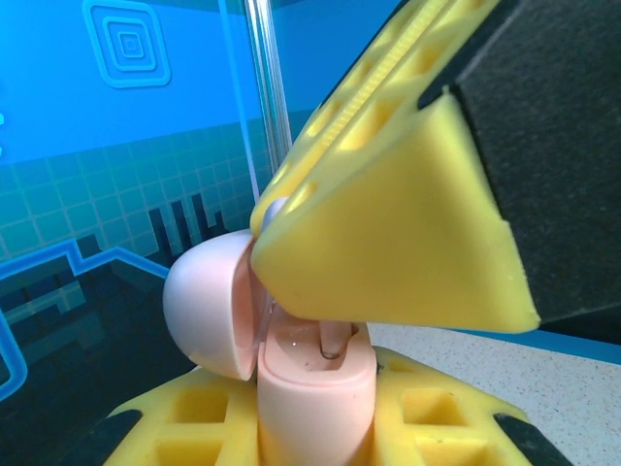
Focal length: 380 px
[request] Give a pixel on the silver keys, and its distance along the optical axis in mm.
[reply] Not found.
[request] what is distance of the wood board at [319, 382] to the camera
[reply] No wood board in view.
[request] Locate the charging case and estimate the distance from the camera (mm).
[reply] [314, 392], 58mm
